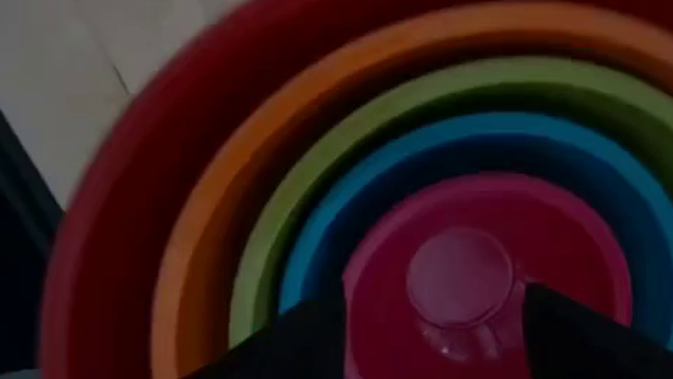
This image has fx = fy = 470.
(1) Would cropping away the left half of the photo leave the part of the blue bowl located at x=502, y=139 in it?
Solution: yes
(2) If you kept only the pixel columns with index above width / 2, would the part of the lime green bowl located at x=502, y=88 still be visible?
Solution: yes
